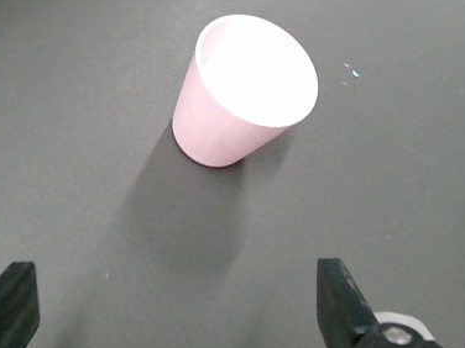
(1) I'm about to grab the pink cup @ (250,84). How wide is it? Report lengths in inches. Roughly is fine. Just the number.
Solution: 3
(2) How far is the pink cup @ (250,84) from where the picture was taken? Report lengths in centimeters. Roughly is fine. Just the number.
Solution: 31
